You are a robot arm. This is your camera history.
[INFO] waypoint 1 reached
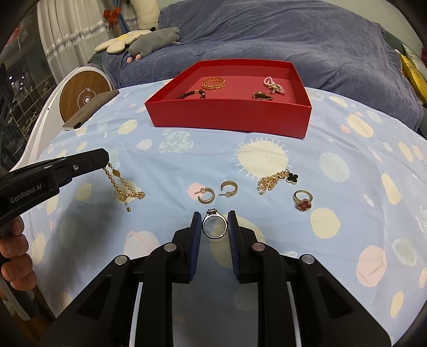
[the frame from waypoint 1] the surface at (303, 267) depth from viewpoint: 5.9 cm
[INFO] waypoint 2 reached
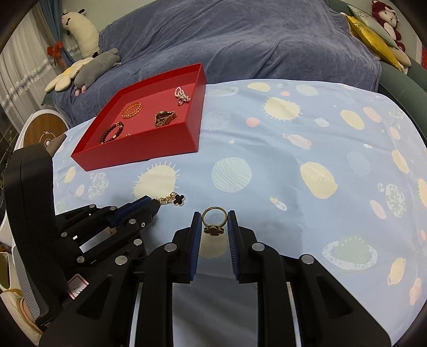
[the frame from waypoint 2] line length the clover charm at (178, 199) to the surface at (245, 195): 7.5 cm
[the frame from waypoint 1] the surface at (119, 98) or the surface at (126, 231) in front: the surface at (126, 231)
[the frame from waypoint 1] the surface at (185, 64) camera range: 75.8 cm
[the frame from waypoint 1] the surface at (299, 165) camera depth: 17.4 cm
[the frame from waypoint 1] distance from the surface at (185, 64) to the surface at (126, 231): 90.5 cm
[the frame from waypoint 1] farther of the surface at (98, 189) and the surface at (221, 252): the surface at (98, 189)
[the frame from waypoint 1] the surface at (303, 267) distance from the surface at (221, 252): 8.2 cm
